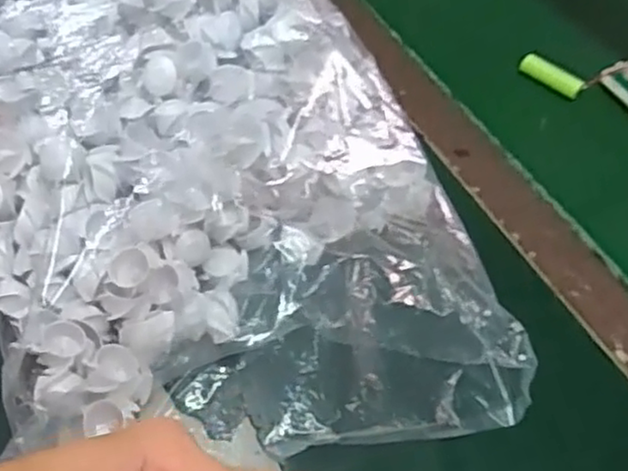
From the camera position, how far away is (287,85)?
466mm

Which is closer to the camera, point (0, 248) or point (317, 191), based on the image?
point (0, 248)

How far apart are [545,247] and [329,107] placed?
17.2 cm

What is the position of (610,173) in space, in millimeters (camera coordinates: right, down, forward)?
(215, -42, 566)

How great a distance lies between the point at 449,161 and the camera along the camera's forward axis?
52.4 centimetres

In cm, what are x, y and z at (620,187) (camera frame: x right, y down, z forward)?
(22.2, -3.1, 56.2)

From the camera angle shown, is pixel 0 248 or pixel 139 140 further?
pixel 139 140

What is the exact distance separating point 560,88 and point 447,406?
0.995 feet

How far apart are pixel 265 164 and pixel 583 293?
0.215m

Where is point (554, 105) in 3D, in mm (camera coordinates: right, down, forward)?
(180, -96, 587)

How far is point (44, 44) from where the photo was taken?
0.452m

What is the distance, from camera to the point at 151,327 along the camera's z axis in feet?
1.267

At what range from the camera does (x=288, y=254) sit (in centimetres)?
43.9

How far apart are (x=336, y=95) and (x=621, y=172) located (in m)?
0.249

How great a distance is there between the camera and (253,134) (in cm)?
41.0

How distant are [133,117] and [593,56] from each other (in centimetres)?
40.9

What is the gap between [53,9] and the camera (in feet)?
1.521

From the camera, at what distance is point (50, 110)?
0.435 m

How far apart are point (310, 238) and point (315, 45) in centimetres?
12.9

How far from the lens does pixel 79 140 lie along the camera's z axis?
42.5 cm
